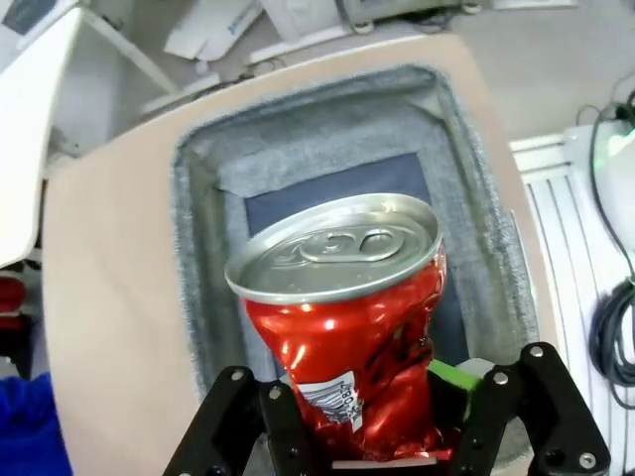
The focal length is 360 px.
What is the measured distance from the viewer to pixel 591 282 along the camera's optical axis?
1.192 feet

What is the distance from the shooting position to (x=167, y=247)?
13.92 inches

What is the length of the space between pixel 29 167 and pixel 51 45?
0.36 meters

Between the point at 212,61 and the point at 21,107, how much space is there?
39.92 inches

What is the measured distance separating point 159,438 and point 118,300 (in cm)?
15.9

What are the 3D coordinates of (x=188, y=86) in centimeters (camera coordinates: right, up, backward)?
(-57.6, 69.2, -141.5)

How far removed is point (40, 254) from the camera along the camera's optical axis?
1290 mm

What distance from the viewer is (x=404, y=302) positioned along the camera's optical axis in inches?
3.70

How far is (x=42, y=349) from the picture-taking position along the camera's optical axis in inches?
57.68

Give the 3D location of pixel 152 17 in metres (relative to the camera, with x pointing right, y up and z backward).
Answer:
(-0.922, 1.255, -1.566)

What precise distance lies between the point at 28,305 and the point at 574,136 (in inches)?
91.88

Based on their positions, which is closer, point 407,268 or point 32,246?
point 407,268

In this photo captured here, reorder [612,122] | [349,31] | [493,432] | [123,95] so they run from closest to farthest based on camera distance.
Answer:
[493,432]
[612,122]
[349,31]
[123,95]

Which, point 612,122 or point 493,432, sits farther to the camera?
point 612,122

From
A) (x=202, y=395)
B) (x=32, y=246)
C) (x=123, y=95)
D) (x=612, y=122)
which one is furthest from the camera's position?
(x=123, y=95)

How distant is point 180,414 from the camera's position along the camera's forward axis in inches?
12.46

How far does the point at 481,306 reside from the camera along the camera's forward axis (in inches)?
10.31

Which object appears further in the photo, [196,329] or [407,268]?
[196,329]

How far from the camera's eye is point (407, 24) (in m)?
1.23

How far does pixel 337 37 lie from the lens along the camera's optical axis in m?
1.28

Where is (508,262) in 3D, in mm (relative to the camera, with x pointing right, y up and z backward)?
(117, -12, -200)

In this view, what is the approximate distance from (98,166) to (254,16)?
1328 mm

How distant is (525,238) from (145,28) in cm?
207.9
